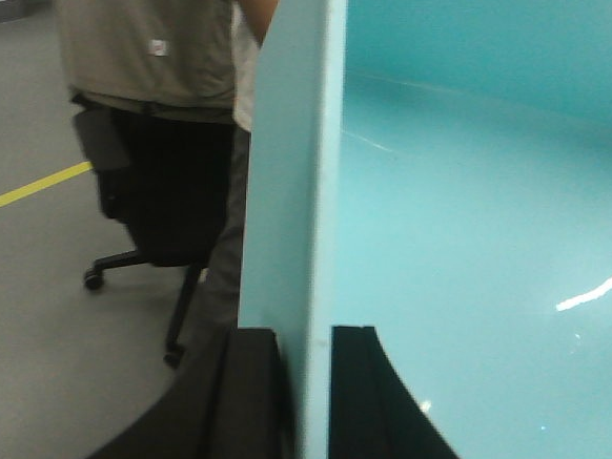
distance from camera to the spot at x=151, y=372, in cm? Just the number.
142

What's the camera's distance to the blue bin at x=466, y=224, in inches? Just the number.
9

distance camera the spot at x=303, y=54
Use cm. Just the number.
13

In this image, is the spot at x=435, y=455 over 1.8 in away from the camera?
yes

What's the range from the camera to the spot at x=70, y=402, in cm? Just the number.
133

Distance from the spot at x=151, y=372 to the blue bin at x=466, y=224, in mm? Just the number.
1347

